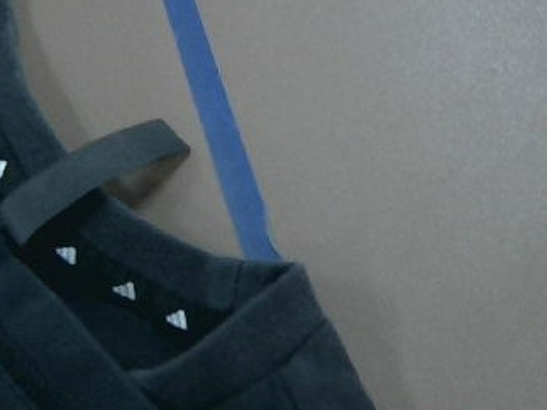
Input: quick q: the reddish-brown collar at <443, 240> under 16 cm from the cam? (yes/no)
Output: Not in frame
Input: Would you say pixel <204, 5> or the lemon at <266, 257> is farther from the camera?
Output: Can't see any lemon
